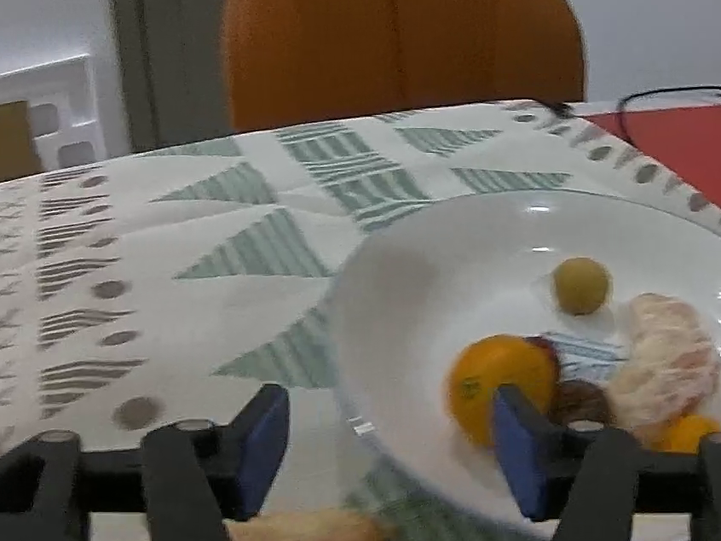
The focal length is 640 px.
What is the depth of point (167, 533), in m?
0.068
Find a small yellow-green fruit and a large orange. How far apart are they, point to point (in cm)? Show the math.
Small yellow-green fruit: at (580, 280), depth ≈ 27.8 cm
Large orange: at (495, 361), depth ≈ 21.1 cm
Gap in the image plane ≈ 5.5 cm
Depth gap = 27.8 − 21.1 = 6.7 cm
Distance = √(gap in the image plane² + depth gap²) = √(5.5² + 6.7²) = 8.7 cm
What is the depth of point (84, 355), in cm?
25.4
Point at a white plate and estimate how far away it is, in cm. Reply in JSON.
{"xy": [458, 272], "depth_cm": 29.0}
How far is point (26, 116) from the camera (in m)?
1.375
